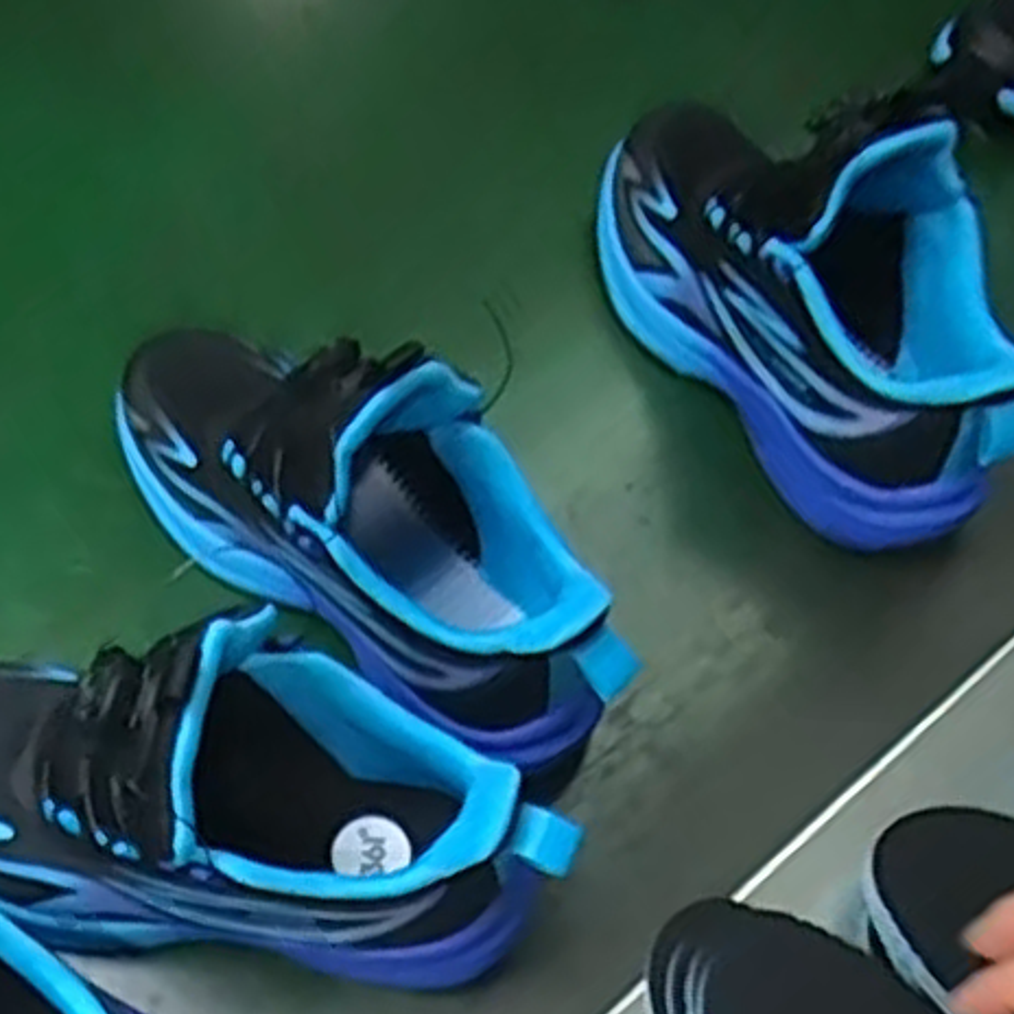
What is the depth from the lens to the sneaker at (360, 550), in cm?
50.2
